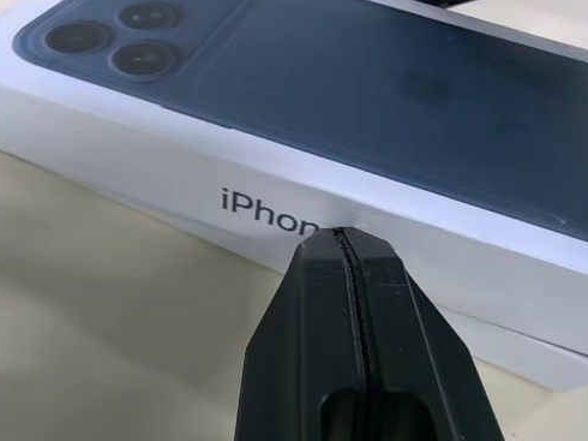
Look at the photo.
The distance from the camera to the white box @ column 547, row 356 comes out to 0.106m.
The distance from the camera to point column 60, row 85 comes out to 0.102m.
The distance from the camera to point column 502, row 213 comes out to 0.092m.
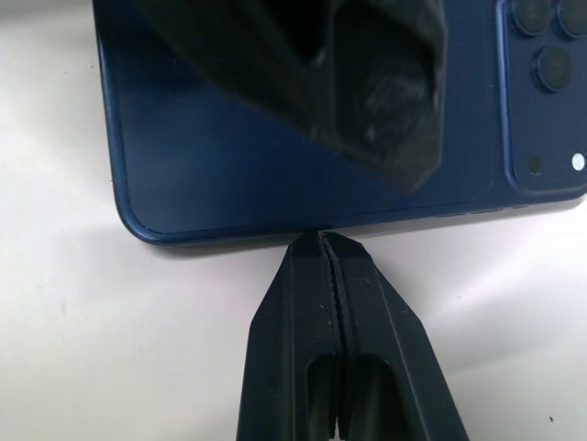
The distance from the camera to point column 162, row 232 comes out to 0.087m.
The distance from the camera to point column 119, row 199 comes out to 0.088m.
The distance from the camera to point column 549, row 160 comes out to 0.116m.
